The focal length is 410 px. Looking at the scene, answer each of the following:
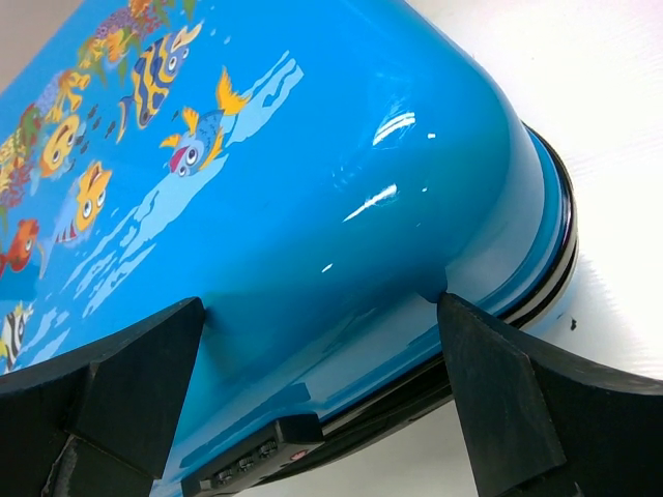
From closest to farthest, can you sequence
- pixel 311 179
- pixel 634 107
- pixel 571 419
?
pixel 571 419 < pixel 311 179 < pixel 634 107

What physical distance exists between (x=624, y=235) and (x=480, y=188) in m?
0.215

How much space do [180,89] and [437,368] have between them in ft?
0.590

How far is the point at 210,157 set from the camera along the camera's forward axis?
0.587 ft

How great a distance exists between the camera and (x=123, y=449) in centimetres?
9.7

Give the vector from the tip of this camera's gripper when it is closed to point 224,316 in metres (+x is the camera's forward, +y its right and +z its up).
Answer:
(0.005, -0.031, -0.005)

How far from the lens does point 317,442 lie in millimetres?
169

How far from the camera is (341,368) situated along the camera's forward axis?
0.519 feet

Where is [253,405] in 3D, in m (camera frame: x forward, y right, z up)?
(0.161, -0.027, -0.060)

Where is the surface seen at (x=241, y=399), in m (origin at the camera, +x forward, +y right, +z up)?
(0.157, -0.031, -0.056)

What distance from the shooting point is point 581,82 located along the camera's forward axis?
325 mm

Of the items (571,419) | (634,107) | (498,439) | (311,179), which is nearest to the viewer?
(571,419)

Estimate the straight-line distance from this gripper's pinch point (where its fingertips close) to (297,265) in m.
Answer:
0.017

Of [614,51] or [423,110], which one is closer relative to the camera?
[423,110]

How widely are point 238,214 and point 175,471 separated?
11.7 cm

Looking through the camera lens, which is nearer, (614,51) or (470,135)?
(470,135)

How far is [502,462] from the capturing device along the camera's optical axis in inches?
3.73

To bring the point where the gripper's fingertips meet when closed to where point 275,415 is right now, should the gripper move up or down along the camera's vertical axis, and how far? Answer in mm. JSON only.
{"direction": "down", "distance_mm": 48}

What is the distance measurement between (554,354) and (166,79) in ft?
0.714

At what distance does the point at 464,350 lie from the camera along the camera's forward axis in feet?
0.399

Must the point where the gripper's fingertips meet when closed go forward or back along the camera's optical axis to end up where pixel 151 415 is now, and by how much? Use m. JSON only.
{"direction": "back", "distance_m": 0.038}

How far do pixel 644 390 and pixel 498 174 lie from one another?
0.262ft

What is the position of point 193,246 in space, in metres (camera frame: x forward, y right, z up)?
(0.170, -0.053, 0.002)

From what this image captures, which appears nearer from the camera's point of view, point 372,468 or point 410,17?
point 410,17

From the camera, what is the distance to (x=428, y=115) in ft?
0.422

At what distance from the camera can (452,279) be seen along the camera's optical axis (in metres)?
0.139

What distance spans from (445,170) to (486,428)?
0.073 metres
